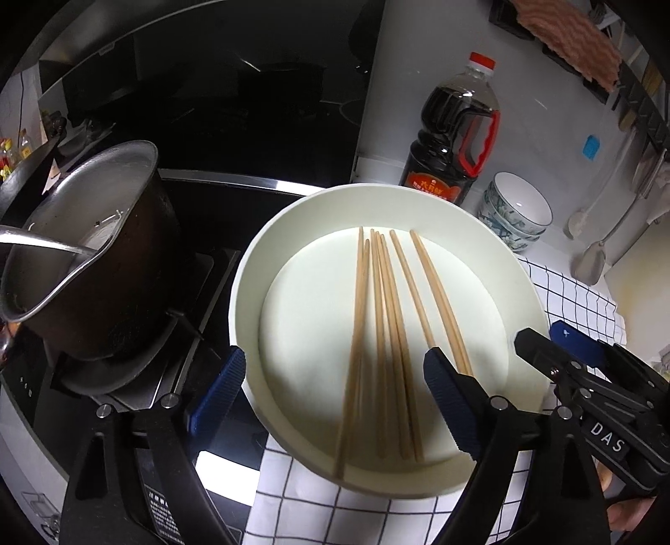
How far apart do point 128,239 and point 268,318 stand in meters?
0.14

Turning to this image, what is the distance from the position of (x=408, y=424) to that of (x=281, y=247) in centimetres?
19.5

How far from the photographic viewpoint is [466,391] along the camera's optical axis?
7.5 cm

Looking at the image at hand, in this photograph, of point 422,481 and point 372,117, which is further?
point 372,117

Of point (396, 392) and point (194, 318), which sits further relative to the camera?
point (194, 318)

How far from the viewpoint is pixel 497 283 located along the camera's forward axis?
259mm

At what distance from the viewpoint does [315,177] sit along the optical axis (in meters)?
0.35

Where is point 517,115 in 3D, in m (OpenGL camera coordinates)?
(0.279, 0.252, -0.258)

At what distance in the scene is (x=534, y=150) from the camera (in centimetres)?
28.8

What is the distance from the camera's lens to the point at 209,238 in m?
0.30

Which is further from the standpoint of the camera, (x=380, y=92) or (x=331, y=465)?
(x=380, y=92)

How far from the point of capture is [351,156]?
0.31 m

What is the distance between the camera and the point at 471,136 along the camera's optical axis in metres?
0.24

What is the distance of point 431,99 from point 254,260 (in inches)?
10.52

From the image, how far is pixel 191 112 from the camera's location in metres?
0.28

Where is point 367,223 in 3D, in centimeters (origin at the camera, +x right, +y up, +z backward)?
(3.8, 6.7, -29.4)

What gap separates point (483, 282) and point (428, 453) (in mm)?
206

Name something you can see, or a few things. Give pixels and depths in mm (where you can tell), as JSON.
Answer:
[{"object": "dark metal pot", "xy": [85, 265]}, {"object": "cream plate", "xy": [482, 235], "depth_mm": 259}]
